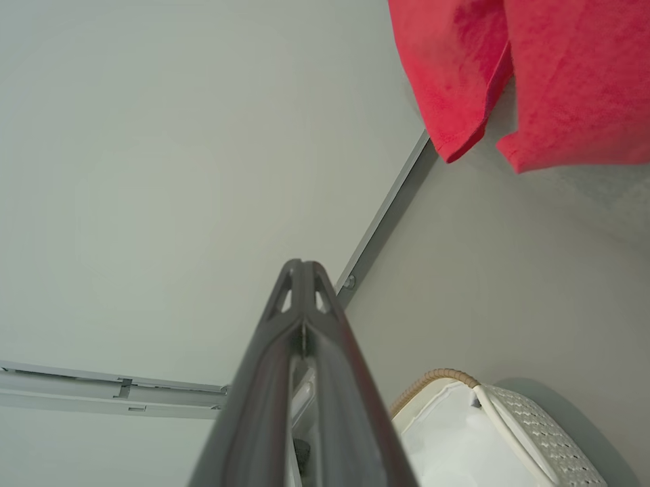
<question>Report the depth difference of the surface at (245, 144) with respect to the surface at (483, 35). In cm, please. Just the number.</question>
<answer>39.5</answer>
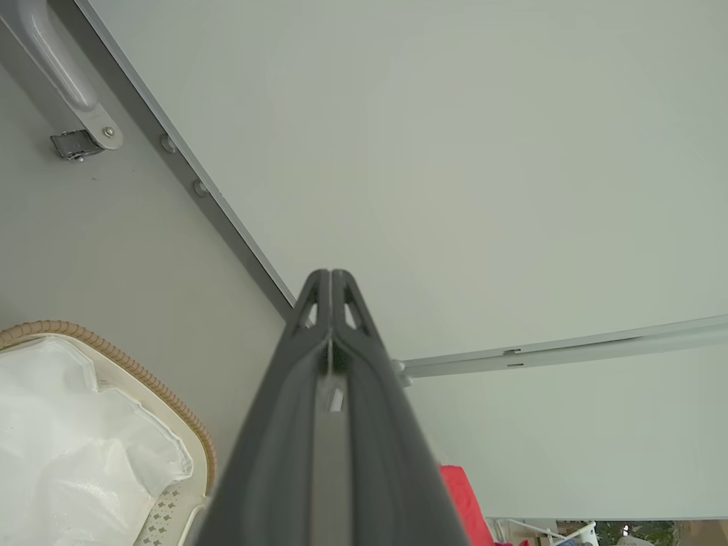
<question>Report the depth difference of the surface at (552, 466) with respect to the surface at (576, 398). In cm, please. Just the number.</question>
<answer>23.0</answer>
